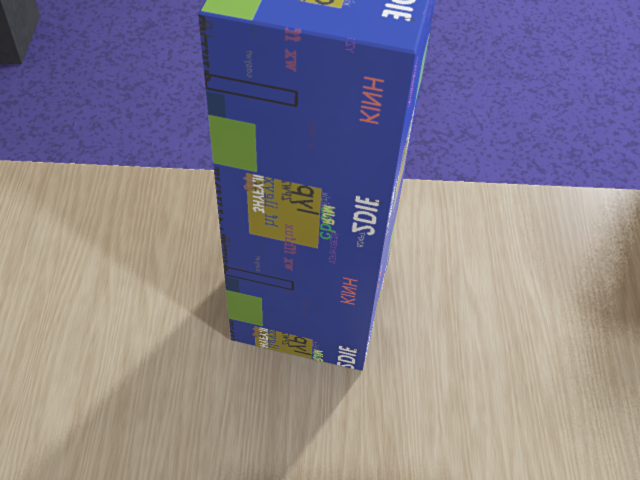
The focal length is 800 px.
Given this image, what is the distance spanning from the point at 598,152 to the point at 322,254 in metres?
1.288

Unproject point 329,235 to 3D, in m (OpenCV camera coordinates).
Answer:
(0.004, -0.002, 0.319)

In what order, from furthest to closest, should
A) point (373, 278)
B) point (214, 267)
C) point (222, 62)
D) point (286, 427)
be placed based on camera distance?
point (214, 267)
point (286, 427)
point (373, 278)
point (222, 62)

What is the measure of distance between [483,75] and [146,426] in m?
1.371

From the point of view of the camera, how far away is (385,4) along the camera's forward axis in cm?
25.2

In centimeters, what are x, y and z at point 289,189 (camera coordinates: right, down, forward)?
(-1.2, -1.9, 30.2)

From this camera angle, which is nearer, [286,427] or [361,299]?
[361,299]

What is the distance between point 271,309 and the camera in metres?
0.373

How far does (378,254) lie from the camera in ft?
1.052

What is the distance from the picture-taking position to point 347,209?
303 millimetres

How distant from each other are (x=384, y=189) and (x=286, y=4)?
0.076 metres

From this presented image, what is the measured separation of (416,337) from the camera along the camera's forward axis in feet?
1.350

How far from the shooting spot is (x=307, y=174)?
0.293 m

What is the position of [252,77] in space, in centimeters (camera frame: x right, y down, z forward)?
(-2.2, -5.3, 26.3)

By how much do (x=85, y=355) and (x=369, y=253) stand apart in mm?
165

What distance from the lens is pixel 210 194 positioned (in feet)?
1.524

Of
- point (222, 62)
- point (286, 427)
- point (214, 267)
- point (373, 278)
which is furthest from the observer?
point (214, 267)

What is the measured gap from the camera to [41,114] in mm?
1503

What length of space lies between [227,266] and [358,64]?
0.444ft

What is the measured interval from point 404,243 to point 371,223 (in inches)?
5.69

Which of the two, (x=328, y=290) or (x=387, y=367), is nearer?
(x=328, y=290)

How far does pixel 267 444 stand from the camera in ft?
1.225
